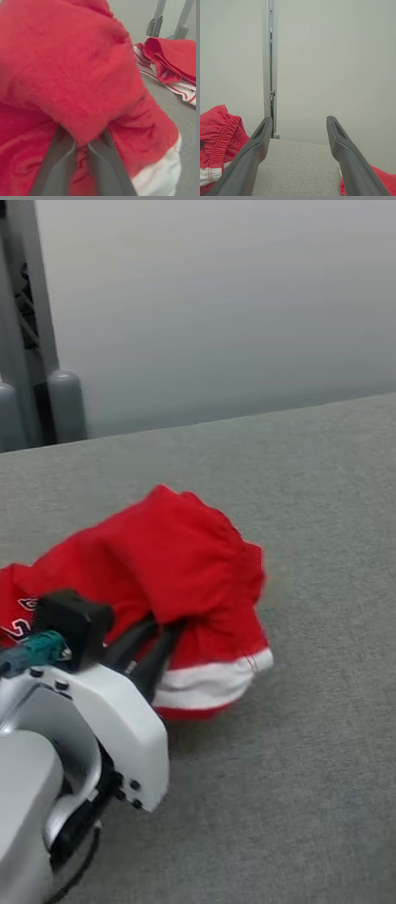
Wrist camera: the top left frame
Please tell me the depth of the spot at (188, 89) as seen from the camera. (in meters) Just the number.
0.342

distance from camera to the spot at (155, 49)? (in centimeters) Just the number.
36.3

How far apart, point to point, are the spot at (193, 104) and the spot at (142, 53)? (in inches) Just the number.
4.7

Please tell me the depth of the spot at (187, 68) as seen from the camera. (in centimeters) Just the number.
36.4

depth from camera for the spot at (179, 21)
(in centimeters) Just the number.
99.1

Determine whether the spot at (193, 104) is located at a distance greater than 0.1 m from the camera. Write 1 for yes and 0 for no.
1

